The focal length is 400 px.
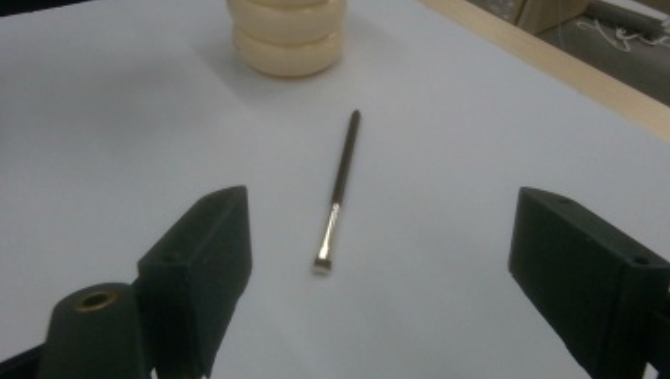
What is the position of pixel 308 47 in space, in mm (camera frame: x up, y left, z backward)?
(120, 22, -338)

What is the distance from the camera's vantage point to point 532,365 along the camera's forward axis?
208 millimetres

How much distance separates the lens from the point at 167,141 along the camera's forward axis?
0.985 ft

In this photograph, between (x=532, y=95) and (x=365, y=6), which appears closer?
(x=532, y=95)

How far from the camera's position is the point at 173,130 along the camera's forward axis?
12.13 inches

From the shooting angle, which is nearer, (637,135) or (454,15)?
(637,135)

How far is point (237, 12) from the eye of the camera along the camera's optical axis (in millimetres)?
324

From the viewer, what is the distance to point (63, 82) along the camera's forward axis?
33.7cm

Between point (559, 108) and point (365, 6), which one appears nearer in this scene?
point (559, 108)

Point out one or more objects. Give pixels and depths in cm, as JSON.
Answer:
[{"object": "brush", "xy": [339, 191], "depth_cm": 27.3}, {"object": "holder", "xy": [289, 17], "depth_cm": 31.3}]

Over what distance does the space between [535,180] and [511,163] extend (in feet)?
0.069

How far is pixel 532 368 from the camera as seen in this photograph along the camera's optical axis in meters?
0.207

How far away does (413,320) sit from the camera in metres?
0.221

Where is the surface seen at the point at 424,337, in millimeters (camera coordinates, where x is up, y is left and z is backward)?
(-79, -48, -216)

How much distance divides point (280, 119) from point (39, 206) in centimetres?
17.1

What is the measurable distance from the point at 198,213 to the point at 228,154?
0.219m

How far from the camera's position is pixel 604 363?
0.236ft

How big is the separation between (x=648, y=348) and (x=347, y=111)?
28.3 cm
